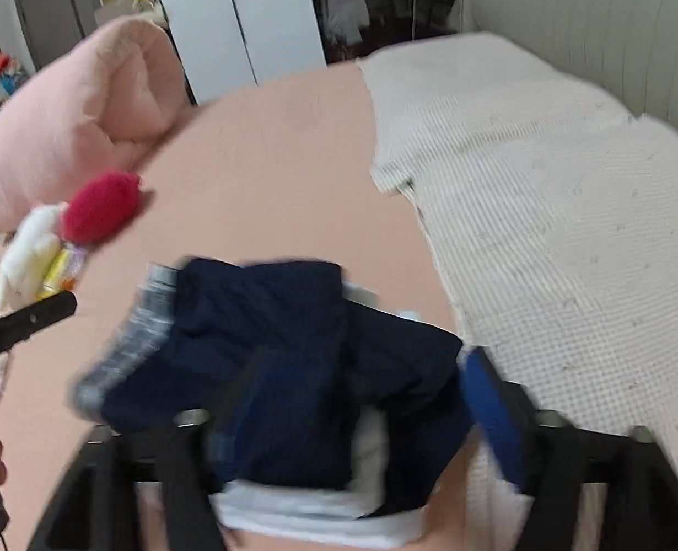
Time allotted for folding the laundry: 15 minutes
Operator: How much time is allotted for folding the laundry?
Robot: 15 minutes
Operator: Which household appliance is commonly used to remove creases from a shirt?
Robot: An iron
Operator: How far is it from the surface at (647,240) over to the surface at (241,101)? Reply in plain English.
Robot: Estimated: 98.7 cm.
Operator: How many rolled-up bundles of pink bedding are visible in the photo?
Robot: One
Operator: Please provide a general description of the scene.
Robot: The photo shows a bed with a pink sheet, on which a pile of dark navy and white fabric items lies in front of an open gripper. A pale textured blanket covers the right side, while a rolled pink bundle and soft red and white objects are on the left. White panels and a dark open area are visible in the background.
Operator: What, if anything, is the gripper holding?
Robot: The gripper does not appear to be holding anything, as its jaws are open over the pile of fabric.
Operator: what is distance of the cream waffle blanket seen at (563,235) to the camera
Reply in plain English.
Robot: 25.5 cm or so.
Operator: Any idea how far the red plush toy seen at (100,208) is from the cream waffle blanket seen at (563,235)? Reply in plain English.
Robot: 69.4 cm or so.
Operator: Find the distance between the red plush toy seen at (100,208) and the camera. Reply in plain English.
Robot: It's roughly 50.6 cm from the lens.
